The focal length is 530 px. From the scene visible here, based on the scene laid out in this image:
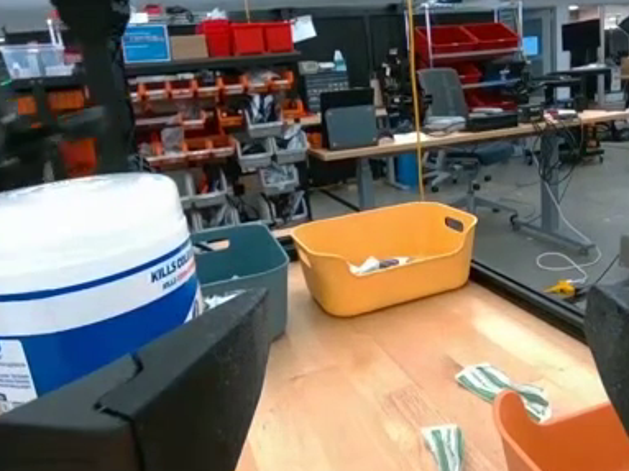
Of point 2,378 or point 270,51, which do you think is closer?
point 2,378

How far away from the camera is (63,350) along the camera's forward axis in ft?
0.778

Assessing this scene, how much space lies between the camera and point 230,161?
234.3cm

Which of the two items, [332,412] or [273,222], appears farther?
[273,222]

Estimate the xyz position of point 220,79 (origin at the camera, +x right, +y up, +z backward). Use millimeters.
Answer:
(-376, 641, -2212)

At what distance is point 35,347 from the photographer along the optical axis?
23.7 centimetres

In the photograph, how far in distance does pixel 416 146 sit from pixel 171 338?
7.923 feet

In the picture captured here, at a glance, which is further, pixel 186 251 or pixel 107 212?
pixel 186 251

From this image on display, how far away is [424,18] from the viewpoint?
471.2 cm

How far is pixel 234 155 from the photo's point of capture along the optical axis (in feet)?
7.577

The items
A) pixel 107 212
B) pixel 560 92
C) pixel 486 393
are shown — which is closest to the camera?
pixel 107 212

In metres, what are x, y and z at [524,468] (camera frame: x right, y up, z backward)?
(0.103, -0.114, -0.253)

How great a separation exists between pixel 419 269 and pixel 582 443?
29.9 cm

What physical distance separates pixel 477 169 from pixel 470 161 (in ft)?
0.255

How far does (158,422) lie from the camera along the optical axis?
0.218 feet

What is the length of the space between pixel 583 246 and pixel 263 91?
73.70 inches

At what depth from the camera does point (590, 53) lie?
15.561ft

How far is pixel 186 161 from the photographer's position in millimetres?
2305

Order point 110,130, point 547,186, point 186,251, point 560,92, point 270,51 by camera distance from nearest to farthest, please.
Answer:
point 186,251 → point 110,130 → point 270,51 → point 547,186 → point 560,92

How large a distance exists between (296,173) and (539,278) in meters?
1.301

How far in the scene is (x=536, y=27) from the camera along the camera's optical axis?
4903 millimetres

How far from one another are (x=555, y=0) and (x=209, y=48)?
4228mm

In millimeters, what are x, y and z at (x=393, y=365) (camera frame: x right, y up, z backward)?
(72, -116, -478)
